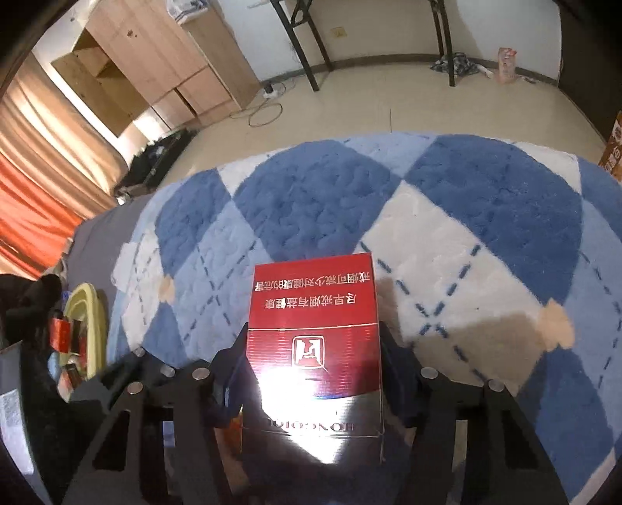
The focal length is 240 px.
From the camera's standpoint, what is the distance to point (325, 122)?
105.3 cm

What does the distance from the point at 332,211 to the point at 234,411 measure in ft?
0.44

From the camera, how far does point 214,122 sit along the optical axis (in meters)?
1.53

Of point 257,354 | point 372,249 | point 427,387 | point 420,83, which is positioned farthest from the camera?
point 420,83

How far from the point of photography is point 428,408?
2.45 inches

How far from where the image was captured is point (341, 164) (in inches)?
7.10

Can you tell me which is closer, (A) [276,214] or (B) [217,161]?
(A) [276,214]

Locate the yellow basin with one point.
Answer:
(91,307)

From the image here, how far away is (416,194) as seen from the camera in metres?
0.15

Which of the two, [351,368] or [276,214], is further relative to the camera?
[276,214]

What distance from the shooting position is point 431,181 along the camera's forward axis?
0.14 meters

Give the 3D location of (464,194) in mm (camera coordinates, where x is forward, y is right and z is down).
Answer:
(131, 98, -46)

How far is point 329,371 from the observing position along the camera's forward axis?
0.09 m

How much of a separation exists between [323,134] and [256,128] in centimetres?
48.1

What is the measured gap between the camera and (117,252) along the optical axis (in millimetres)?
313

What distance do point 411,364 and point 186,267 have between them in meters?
0.20

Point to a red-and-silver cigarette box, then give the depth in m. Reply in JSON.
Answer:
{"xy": [315, 350], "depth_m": 0.095}

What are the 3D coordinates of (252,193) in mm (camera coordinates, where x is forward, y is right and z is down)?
(207, -52, -65)

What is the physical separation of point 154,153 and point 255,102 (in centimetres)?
86.0
